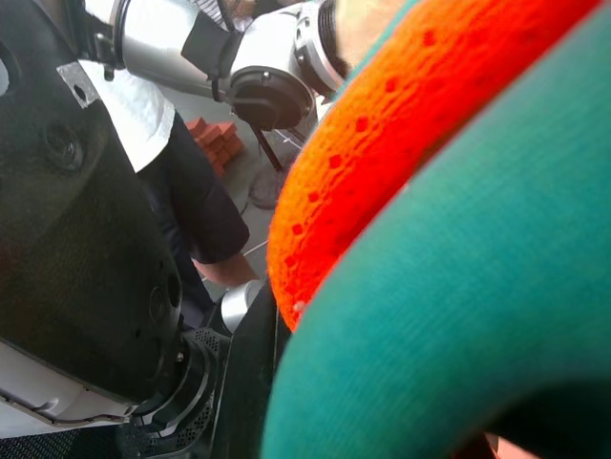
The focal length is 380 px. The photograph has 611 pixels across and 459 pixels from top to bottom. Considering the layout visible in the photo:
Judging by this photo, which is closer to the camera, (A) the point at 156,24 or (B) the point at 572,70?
(B) the point at 572,70

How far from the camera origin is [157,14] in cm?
27.8

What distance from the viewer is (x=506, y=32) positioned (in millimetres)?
71

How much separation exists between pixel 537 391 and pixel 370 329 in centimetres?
4.1

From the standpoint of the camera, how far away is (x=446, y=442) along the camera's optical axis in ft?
0.22

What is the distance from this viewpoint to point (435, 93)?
0.07m

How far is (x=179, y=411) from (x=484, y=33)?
283mm

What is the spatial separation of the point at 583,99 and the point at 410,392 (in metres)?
0.06

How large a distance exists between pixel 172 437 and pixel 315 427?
0.790 feet

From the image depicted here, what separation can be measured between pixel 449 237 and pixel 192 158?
2.586ft

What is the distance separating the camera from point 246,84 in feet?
0.94

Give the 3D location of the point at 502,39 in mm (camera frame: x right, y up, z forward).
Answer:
(39, 36, 71)

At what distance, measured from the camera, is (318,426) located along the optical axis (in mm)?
66

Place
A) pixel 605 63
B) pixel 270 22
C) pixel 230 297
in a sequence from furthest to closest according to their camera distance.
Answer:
pixel 230 297 > pixel 270 22 > pixel 605 63

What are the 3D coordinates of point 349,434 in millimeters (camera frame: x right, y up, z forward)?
(9, -36, 65)

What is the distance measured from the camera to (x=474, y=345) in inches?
2.65

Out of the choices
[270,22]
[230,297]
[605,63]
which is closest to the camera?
[605,63]

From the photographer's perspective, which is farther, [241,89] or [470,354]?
[241,89]

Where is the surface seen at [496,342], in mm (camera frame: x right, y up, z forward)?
(38, -22, 72)

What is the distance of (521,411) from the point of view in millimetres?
77

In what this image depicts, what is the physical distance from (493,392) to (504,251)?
0.03m

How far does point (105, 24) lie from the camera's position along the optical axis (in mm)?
272

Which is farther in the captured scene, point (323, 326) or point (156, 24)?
point (156, 24)
